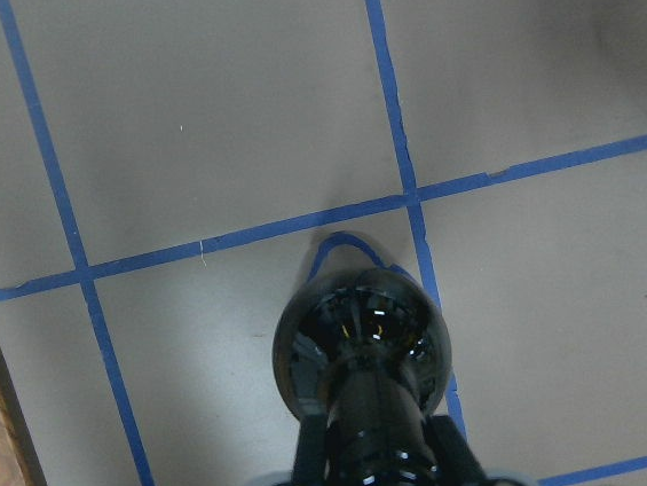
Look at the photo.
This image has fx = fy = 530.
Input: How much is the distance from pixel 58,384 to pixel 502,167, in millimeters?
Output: 362 millimeters
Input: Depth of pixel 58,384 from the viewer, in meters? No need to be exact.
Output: 0.40 meters
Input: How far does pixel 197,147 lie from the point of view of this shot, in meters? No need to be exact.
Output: 0.37 meters
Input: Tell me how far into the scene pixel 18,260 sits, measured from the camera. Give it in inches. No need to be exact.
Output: 15 inches
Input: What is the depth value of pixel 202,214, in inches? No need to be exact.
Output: 15 inches
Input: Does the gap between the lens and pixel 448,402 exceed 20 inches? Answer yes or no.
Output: no
